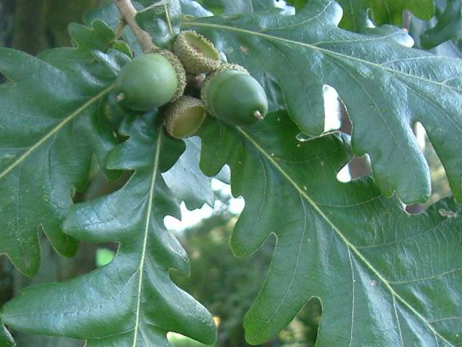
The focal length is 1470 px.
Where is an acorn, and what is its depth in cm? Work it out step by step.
Position in the image: (150, 81)
Edge pixels: (117, 98), (181, 66)
Size in pixels = √((181 - 117)² + (98 - 66)²) = 72 px
Actual size ≈ 2.0 cm
Distance = focal length × actual size / size in pixels = 1470 × 2.0 / 72 = 40.8 cm
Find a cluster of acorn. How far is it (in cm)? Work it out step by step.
Position in the image: (196, 80)
Edge pixels: (119, 74), (265, 100)
Size in pixels = √((265 - 119)² + (100 - 74)²) = 148 px
Actual size ≈ 4.3 cm
Distance = focal length × actual size / size in pixels = 1470 × 4.3 / 148 = 42.7 cm
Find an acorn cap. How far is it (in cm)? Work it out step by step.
Position in the image: (178, 72)
Edge pixels: (166, 49), (183, 93)
Size in pixels = √((183 - 166)² + (93 - 49)²) = 47 px
Actual size ≈ 1.4 cm
Distance = focal length × actual size / size in pixels = 1470 × 1.4 / 47 = 43.8 cm
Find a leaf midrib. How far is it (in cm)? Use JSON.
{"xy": [134, 341], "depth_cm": 42.3}
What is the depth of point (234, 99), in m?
0.421
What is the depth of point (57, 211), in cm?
43.7
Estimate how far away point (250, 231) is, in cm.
44.7
